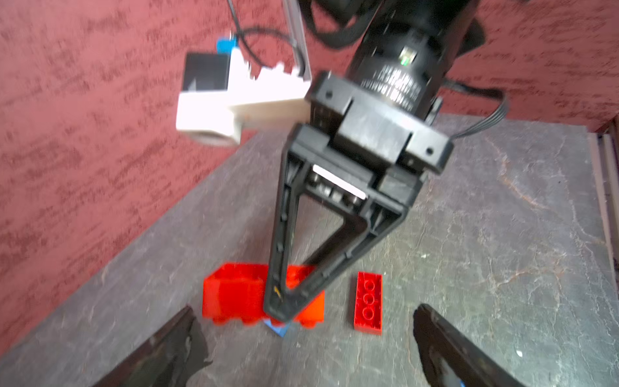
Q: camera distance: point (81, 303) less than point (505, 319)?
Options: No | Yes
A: No
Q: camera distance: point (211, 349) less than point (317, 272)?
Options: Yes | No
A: No
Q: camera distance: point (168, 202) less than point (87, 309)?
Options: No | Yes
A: No
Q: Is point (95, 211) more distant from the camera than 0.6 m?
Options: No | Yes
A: No
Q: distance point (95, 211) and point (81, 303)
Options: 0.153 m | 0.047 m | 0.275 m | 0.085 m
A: 0.153 m
